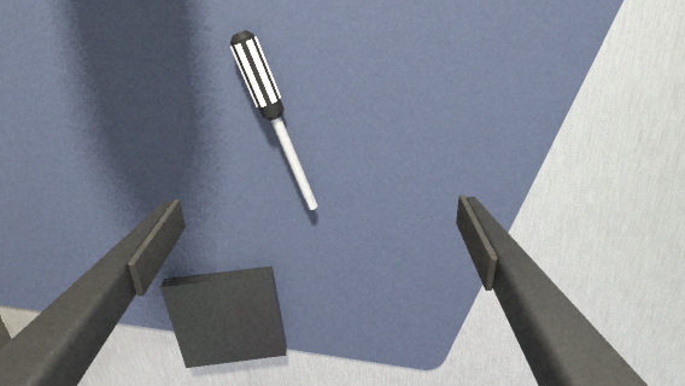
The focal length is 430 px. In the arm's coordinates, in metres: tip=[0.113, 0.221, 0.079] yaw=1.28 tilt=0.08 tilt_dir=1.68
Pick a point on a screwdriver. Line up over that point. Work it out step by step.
Screwdriver: pixel (268, 100)
Going straight down, the gripper lands at: (315, 115)
Offset right in the image ≈ -0.026 m
Offset up in the image ≈ 0.014 m
Image right, in the arm's axes = (cos(yaw), sin(yaw)) = (cos(1.28), sin(1.28)) = (0.287, 0.958)
Image up, in the arm's axes = (-sin(yaw), cos(yaw)) = (-0.958, 0.287)
Move = offset right × image right + offset up × image up = -0.026 × (0.287, 0.958) + 0.014 × (-0.958, 0.287) = (-0.021, -0.021) m
Goal = tip + move = (0.113, 0.221) + (-0.021, -0.021) = (0.092, 0.200) m
Length of the move = √((-0.021)² + (-0.021)²) = 0.030 m
Lined up before the move (within 0.02 m)? 0.030 ≥ 0.02, so no
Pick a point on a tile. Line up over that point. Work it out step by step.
Tile: pixel (226, 316)
Going straight down, the gripper lands at: (315, 115)
Offset right in the image ≈ -0.070 m
Offset up in the image ≈ -0.142 m
Image right, in the arm's axes = (cos(yaw), sin(yaw)) = (cos(1.28), sin(1.28)) = (0.287, 0.958)
Image up, in the arm's axes = (-sin(yaw), cos(yaw)) = (-0.958, 0.287)
Move = offset right × image right + offset up × image up = -0.070 × (0.287, 0.958) + (-0.142) × (-0.958, 0.287) = (0.116, -0.108) m
Goal = tip + move = (0.113, 0.221) + (0.116, -0.108) = (0.229, 0.113) m
Length of the move = √(0.116² + (-0.108)²) = 0.158 m
Lined up before the move (within 0.02 m)? 0.158 ≥ 0.02, so no
